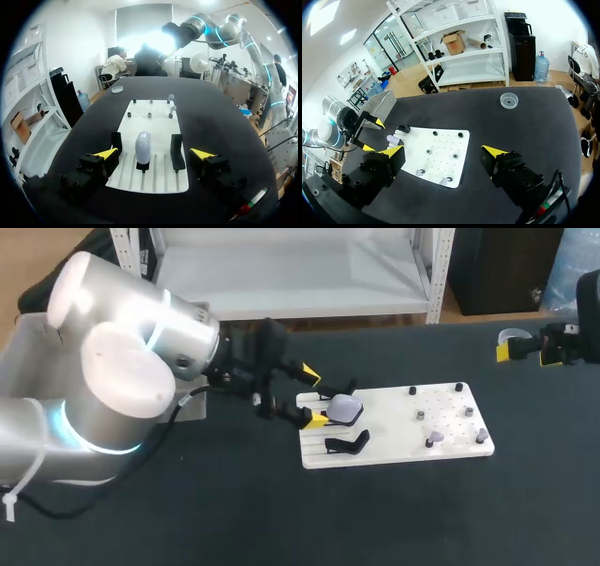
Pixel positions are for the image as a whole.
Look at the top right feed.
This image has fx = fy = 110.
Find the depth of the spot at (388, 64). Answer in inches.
147 in
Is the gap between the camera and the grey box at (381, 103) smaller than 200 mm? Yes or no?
no
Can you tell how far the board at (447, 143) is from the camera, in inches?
11 in
